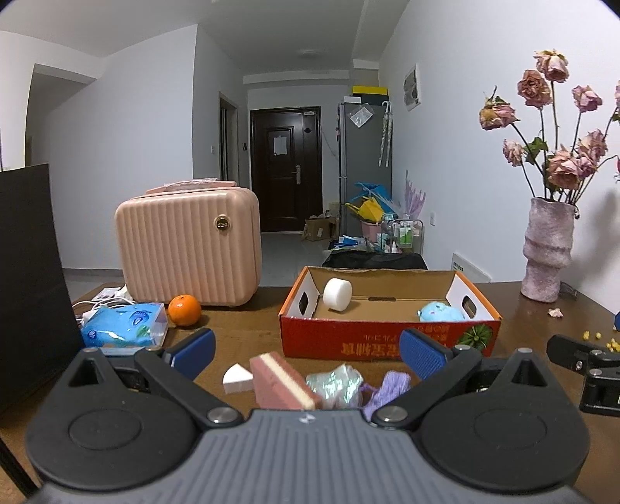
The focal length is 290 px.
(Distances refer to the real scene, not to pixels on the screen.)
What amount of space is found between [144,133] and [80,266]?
6.269 ft

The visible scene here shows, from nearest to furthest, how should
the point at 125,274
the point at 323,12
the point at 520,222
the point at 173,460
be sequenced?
1. the point at 173,460
2. the point at 125,274
3. the point at 520,222
4. the point at 323,12

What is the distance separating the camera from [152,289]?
556mm

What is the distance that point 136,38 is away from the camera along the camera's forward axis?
2018 mm

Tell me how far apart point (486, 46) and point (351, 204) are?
2.093m

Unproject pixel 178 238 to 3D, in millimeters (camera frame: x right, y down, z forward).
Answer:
(-254, -40, 524)

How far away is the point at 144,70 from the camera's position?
87.82 inches

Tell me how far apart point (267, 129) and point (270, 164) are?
23.73 inches

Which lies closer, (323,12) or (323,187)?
(323,12)

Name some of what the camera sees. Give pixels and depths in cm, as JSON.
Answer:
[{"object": "pink ribbed suitcase", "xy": [190, 254], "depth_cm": 53.4}, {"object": "pink sponge block", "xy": [277, 382], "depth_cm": 26.8}, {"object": "blue plush toy", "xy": [440, 312], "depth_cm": 45.7}, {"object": "blue tissue pack", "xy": [124, 326], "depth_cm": 39.2}, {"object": "white wedge sponge", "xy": [237, 376], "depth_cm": 34.6}, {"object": "red cardboard box", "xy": [388, 343], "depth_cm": 38.6}]

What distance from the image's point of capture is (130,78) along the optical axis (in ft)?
7.383

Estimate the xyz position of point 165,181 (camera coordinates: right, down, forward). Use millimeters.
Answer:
(-1441, -782, 2595)

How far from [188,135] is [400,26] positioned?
90.62 inches

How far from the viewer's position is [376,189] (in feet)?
8.611

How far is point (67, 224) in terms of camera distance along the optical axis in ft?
8.921

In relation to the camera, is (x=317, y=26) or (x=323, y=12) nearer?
(x=323, y=12)

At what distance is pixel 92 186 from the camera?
2589 millimetres

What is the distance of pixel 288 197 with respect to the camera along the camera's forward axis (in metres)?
4.828
